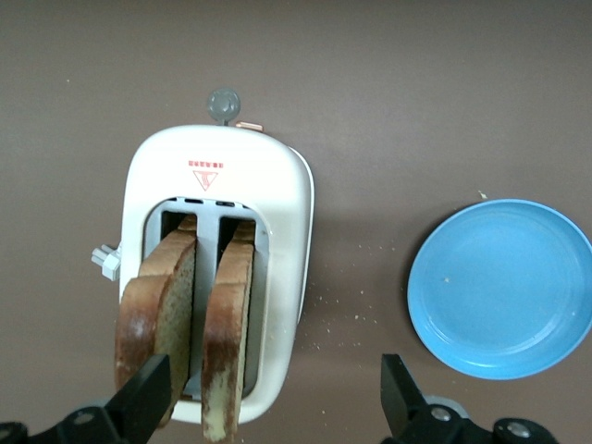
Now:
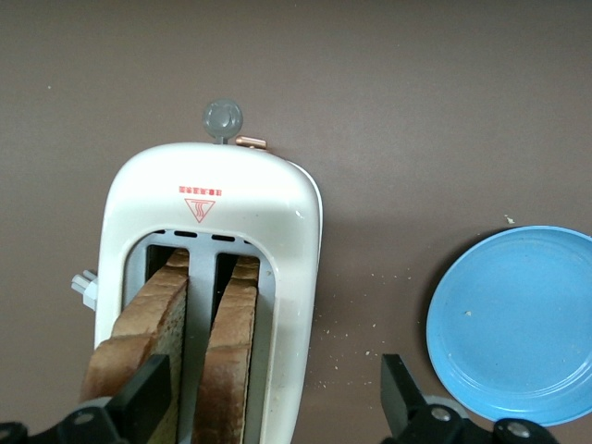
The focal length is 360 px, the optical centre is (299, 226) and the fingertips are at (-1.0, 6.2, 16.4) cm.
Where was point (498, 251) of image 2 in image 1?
[472, 223]
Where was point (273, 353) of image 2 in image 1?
[268, 300]
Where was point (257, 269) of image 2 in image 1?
[254, 231]
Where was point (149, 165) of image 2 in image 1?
[162, 143]
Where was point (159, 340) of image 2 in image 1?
[175, 282]
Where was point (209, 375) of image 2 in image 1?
[215, 300]
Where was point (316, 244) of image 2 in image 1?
[307, 211]
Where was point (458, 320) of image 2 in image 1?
[437, 286]
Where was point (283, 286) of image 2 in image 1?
[276, 243]
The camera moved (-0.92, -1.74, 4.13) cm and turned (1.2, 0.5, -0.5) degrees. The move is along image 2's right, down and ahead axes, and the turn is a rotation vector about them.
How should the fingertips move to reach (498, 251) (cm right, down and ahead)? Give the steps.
In image 1: (472, 223)
Lens distortion: small
Corrected for the turn = (472, 223) rotated by (-1.2, -0.5, 0.5) degrees = (468, 232)
Parallax in x = 468 - 498 = -30 px
Pixels from centre = 468 - 299 = 169 px
Depth = (focal length * move right - pixels from centre * move ahead) / parallax = (360 * (-0.92) - 169 * 4.13) / (-30) = (-331.2 - 697.97) / (-30) = -1029.17 / (-30) = 34.3 cm
Right of the camera = (x - centre x) * depth / focal length = (498 - 299) * 34.3 / 360 = 19.0 cm
Down from the camera = (y - centre y) * depth / focal length = (251 - 226) * 34.3 / 360 = 2.4 cm
From the fingertips = (right, down, depth) - fingertips = (19.0, 2.4, 34.3) - (-1.0, 6.2, 16.4) = (20.0, -3.8, 17.9) cm
If I closed now, would that point be between the fingertips? no
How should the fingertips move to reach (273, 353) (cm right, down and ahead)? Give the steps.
In image 1: (268, 300)
Lens distortion: small
Corrected for the turn = (268, 300) rotated by (-1.2, -0.5, 0.5) degrees = (264, 308)
Parallax in y = 308 - 353 = -45 px
Pixels from centre = 308 - 226 = 82 px
Depth = (focal length * move down - pixels from centre * move ahead) / parallax = (360 * (-1.74) - 82 * 4.13) / (-45) = (-626.4 - 338.66) / (-45) = -965.06 / (-45) = 21.4 cm
Right of the camera = (x - centre x) * depth / focal length = (273 - 299) * 21.4 / 360 = -1.5 cm
Down from the camera = (y - centre y) * depth / focal length = (353 - 226) * 21.4 / 360 = 7.5 cm
From the fingertips = (right, down, depth) - fingertips = (-1.5, 7.5, 21.4) - (-1.0, 6.2, 16.4) = (-0.5, 1.3, 5.0) cm
If I closed now, would that point be between the fingertips? no
